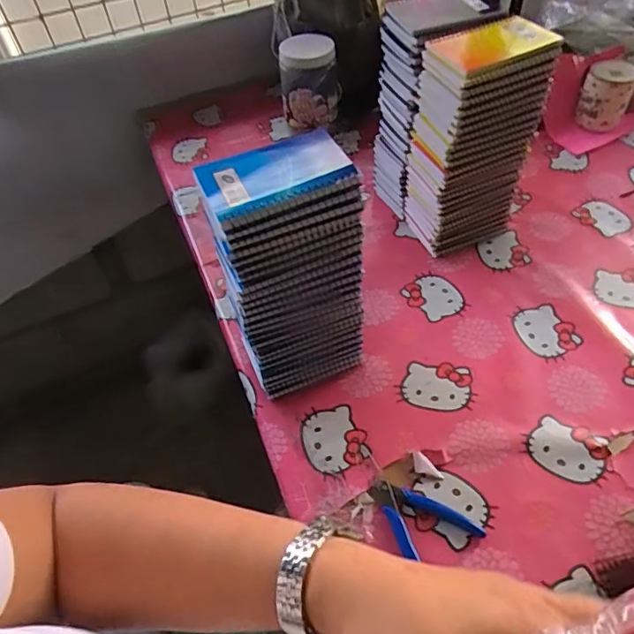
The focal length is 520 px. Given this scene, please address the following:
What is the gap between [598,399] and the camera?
61.4 centimetres

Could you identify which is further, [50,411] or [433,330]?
[50,411]

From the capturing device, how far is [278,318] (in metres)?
0.543

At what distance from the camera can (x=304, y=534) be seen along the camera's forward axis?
0.267m

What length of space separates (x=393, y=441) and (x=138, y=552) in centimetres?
35.4

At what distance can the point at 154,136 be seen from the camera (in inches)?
39.98

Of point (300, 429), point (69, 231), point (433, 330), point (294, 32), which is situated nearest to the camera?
point (300, 429)

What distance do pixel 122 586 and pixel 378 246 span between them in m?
0.609

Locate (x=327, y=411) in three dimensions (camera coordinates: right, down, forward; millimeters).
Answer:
(12, 114, 626)

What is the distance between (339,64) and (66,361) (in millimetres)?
972

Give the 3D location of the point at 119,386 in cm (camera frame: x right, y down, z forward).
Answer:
(-52.8, 18.5, 139.0)

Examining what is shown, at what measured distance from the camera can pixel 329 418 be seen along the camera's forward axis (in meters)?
0.622

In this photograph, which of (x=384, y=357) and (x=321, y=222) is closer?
(x=321, y=222)

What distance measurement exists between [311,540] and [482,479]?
35.7 cm

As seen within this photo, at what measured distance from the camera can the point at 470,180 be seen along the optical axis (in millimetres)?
677

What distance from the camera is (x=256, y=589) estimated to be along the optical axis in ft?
0.891

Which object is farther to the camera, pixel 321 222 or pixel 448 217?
pixel 448 217

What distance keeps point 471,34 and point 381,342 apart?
0.392 m

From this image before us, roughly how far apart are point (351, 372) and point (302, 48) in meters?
0.604

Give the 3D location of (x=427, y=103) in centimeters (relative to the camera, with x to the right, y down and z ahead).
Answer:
(14.3, -27.6, 67.2)

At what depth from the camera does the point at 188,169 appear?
3.123ft

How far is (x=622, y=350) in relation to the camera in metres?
0.650

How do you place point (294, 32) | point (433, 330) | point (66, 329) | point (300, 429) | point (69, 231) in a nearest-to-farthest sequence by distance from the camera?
point (300, 429), point (433, 330), point (294, 32), point (69, 231), point (66, 329)
